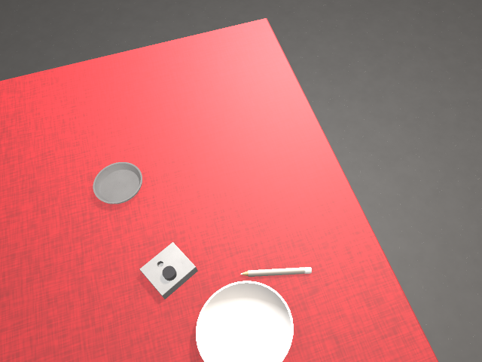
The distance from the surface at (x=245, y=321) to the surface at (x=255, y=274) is 69 millimetres.
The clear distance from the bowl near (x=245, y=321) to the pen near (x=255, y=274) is 23 millimetres.
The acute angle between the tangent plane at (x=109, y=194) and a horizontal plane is 0 degrees.
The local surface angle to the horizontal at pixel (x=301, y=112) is 0 degrees.
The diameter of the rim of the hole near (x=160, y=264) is 9 millimetres.
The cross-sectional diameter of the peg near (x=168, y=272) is 19 millimetres.
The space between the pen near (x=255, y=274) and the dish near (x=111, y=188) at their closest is 221 millimetres.
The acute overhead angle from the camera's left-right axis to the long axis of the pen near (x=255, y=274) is 0 degrees.
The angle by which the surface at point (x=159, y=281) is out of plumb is 90 degrees.
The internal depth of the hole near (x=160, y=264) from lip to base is 8 millimetres.
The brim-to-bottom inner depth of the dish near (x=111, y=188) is 11 millimetres.
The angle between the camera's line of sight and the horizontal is 58 degrees.
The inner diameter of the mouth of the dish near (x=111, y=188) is 75 millimetres.
